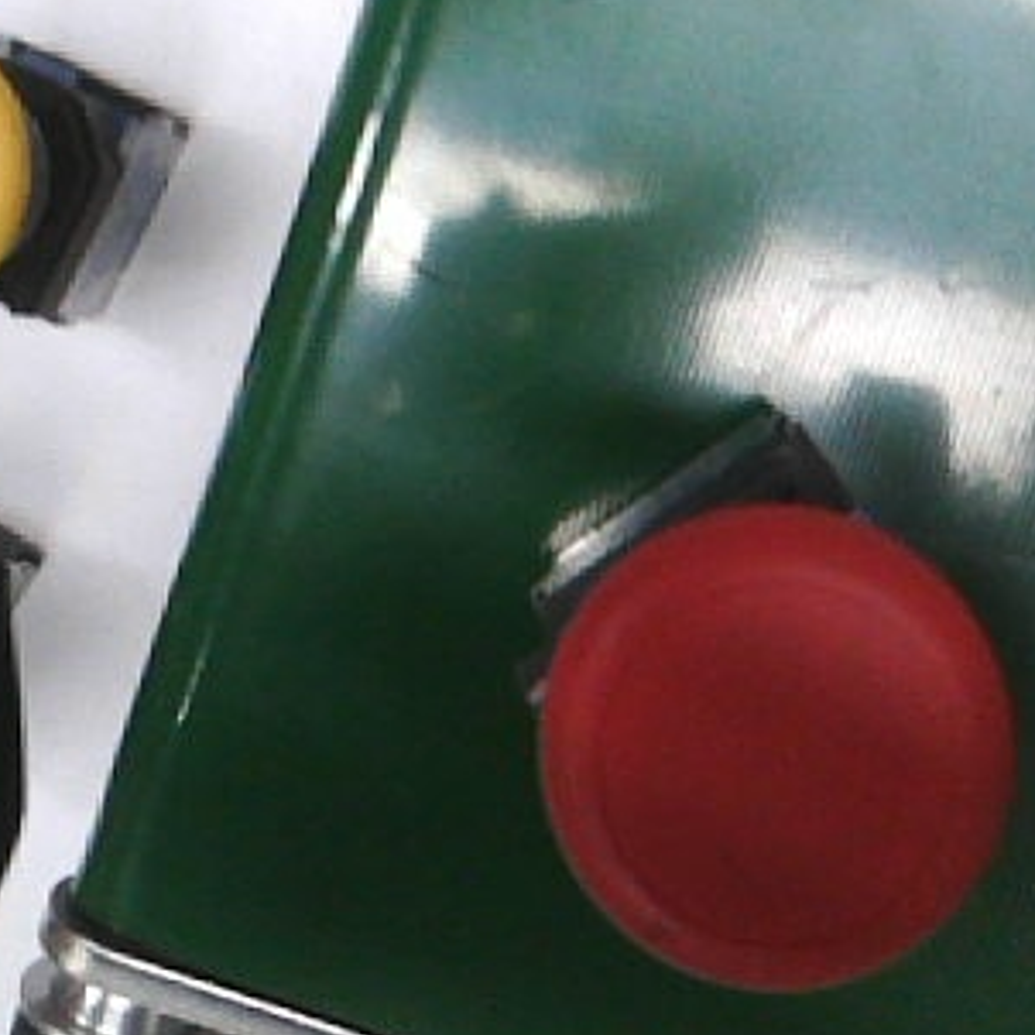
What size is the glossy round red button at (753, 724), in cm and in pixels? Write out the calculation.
Physical span ≈ 4.0 cm
Endpoints: (606, 577), (948, 919)
Span in the image = √((948 - 606)² + (919 - 577)²) = 484 px
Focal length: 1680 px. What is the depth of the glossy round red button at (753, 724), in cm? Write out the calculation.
Distance = focal length · physical span / span in the image = 1680 · 4.0 / 484 = 13.9 cm
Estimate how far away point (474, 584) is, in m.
0.209
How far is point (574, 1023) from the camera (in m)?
0.209
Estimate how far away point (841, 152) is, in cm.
20.8
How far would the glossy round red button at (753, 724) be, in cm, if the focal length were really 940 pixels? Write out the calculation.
Distance = focal length · physical span / span in the image = 940 · 4.0 / 484 = 7.8 cm
